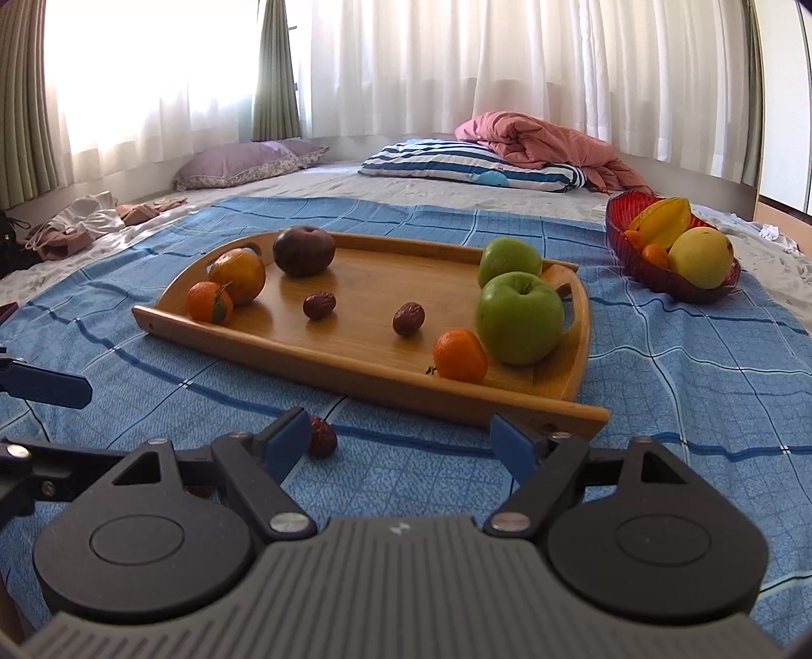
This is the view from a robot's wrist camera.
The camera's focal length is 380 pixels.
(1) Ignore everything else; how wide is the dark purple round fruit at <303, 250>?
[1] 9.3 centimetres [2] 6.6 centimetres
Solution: 2
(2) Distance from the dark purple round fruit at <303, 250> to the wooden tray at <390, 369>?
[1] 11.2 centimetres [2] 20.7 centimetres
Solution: 2
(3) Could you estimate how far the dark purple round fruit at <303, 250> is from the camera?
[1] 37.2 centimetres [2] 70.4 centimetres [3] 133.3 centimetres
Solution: 1
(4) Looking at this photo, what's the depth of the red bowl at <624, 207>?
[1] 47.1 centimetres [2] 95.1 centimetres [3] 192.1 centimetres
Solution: 1
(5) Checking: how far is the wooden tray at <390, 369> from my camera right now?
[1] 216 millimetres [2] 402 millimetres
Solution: 1
